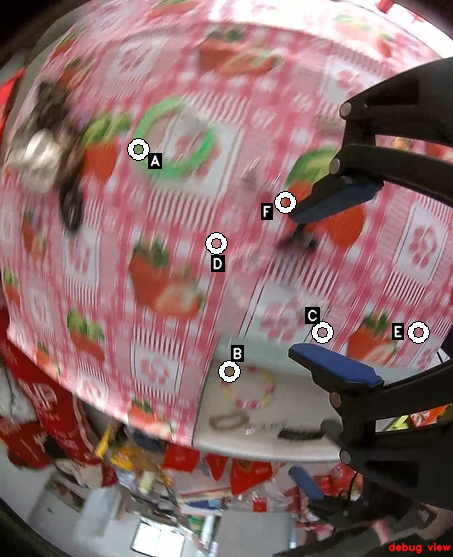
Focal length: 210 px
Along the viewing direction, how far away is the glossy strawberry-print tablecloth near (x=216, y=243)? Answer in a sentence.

It's about 18.7 cm away.

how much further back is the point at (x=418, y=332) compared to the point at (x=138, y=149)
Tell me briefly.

Something like 3.7 cm.

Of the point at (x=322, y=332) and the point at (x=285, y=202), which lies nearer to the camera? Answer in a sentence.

The nearer one is the point at (x=285, y=202).

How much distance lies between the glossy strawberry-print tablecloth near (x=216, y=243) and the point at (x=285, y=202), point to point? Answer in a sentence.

I'd say 7.0 cm.

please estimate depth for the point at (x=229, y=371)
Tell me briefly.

22.8 cm, roughly.

